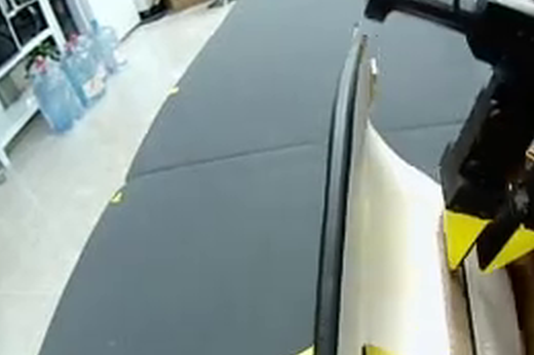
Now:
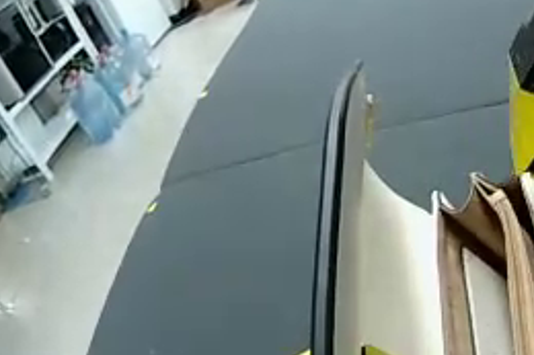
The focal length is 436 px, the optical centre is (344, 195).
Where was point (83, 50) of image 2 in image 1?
[51, 37]
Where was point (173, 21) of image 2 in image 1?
[142, 17]
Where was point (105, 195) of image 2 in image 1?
[60, 187]
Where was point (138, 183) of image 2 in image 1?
[95, 177]
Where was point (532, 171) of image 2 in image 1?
moved
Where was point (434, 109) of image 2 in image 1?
[407, 123]
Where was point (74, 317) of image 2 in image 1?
[22, 308]
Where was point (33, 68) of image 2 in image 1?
[0, 51]
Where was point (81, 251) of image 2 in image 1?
[32, 241]
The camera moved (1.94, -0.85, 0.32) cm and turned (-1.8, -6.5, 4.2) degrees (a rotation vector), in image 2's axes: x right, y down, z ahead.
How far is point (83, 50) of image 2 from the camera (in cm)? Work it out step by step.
Match in image 1: (51, 37)
Lens distortion: too large to triangulate
Depth ≈ 350.6 cm
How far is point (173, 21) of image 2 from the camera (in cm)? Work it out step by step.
Match in image 1: (142, 17)
Lens distortion: too large to triangulate
Depth ≈ 484.4 cm
